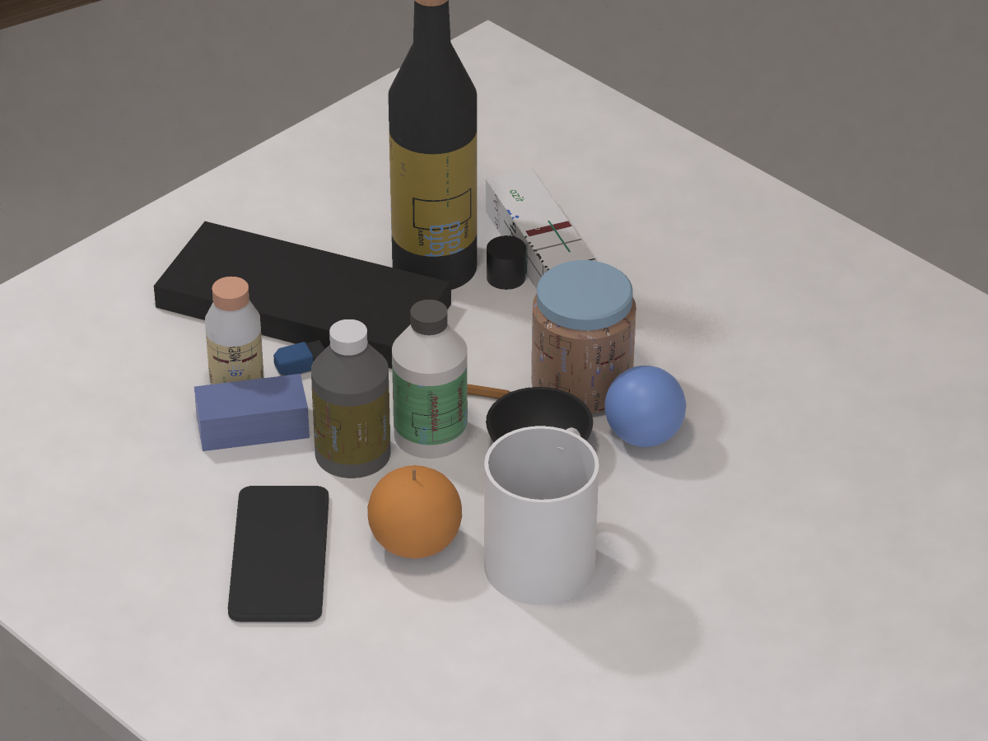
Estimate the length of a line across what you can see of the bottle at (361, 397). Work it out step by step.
Actual size: about 6.2 cm
Opposite edges: (312, 399), (389, 397)
Apparent size = sqrt((389 - 312)^2 + (399 - 397)^2) = 77 px
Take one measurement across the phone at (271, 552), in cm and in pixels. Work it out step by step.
Actual size: about 7.3 cm
Opposite edges: (233, 550), (325, 556)
Apparent size = sqrt((325 - 233)^2 + (556 - 550)^2) = 92 px
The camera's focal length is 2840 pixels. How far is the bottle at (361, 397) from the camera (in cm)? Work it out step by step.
Depth = focal length * actual size / apparent size = 2840 * 6.2 / 77 = 228.7 cm
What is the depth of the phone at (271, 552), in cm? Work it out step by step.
Depth = focal length * actual size / apparent size = 2840 * 7.3 / 92 = 225.3 cm
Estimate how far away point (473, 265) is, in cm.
253.2
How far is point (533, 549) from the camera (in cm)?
218.2
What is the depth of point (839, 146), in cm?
388.1
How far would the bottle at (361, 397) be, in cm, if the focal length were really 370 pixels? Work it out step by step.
Depth = focal length * actual size / apparent size = 370 * 6.2 / 77 = 29.8 cm
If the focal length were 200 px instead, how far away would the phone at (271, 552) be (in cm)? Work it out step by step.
Depth = focal length * actual size / apparent size = 200 * 7.3 / 92 = 15.9 cm
